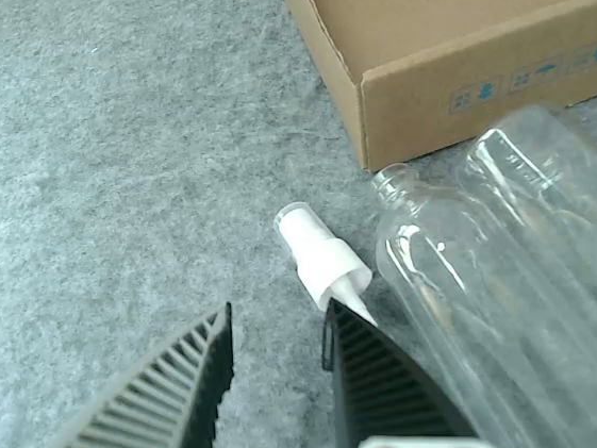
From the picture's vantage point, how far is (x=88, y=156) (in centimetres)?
26.3

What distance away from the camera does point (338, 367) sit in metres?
0.105

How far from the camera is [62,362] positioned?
0.677ft

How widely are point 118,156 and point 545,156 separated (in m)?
0.202

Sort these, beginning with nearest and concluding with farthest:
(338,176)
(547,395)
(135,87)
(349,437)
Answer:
(349,437) < (547,395) < (338,176) < (135,87)

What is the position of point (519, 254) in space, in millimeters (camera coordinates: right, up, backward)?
(74, -10, -164)

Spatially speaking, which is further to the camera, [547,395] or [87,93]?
[87,93]

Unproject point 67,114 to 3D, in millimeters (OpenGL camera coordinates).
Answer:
(-138, 65, -285)

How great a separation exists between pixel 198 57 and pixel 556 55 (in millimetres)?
189

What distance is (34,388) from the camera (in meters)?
0.204

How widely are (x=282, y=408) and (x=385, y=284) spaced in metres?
0.060

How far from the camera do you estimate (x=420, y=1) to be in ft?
0.839

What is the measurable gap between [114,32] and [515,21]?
25.5cm

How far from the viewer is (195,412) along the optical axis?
8.8 centimetres

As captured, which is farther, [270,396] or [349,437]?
[270,396]

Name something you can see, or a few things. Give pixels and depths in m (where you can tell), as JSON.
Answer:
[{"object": "clear bottle", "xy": [476, 288]}, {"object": "grey mat", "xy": [104, 193], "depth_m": 0.247}]

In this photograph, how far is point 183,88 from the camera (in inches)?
10.69

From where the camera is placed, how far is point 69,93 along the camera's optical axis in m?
0.295
